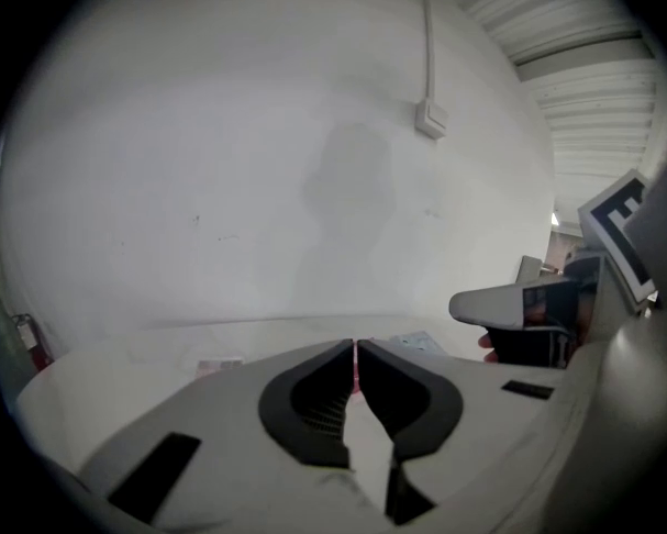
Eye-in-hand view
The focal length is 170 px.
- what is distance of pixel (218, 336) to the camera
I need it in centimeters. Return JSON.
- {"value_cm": 27.7}
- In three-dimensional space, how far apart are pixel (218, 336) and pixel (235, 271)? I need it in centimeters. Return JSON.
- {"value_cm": 13.7}
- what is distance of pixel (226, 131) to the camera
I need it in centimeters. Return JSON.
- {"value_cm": 24.5}
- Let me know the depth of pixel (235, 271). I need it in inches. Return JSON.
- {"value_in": 13.0}
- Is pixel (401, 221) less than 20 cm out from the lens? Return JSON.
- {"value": false}
